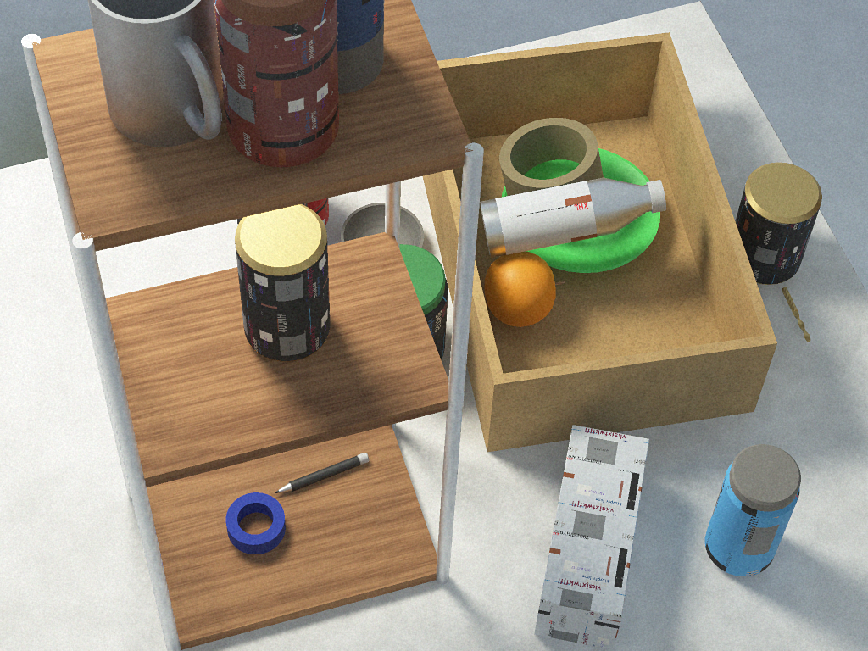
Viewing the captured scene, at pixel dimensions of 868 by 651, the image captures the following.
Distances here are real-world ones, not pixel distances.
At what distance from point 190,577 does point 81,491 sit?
0.466 ft

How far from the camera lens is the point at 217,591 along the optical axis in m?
1.60

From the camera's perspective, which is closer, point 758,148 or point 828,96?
point 758,148

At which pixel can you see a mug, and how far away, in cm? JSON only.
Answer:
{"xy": [160, 69], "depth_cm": 106.0}

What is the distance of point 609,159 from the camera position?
6.129 ft

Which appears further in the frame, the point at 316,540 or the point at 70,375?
the point at 70,375

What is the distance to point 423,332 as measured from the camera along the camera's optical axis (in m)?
1.40

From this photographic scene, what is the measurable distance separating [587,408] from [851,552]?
273 mm

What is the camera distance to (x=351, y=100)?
1.14 meters

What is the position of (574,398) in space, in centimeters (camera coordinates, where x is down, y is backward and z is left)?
(6.6, -164.8, -12.7)

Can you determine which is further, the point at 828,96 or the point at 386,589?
the point at 828,96

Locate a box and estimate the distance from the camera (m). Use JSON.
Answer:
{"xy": [592, 537], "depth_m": 1.577}

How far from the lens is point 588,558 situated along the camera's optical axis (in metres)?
1.57

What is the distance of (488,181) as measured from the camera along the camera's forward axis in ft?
6.15

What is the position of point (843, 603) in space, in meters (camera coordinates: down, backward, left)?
(0.249, -1.625, -0.366)

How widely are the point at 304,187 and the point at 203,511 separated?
608mm

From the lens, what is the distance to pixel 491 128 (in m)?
1.90

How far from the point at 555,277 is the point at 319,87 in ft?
2.55

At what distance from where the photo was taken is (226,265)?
181.0cm
